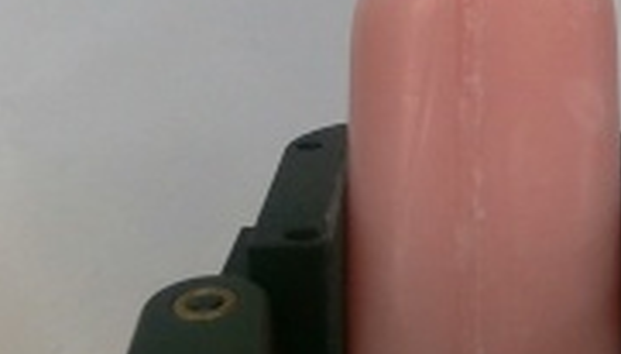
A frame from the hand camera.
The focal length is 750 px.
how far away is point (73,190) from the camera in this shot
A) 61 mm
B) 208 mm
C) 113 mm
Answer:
B
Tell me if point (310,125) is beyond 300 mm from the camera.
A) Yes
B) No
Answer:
B
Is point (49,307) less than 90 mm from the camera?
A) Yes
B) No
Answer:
B
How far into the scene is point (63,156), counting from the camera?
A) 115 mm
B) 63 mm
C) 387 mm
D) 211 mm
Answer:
D
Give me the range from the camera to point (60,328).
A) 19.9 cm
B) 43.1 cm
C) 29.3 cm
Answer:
A
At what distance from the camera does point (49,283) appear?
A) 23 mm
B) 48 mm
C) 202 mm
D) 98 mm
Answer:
C
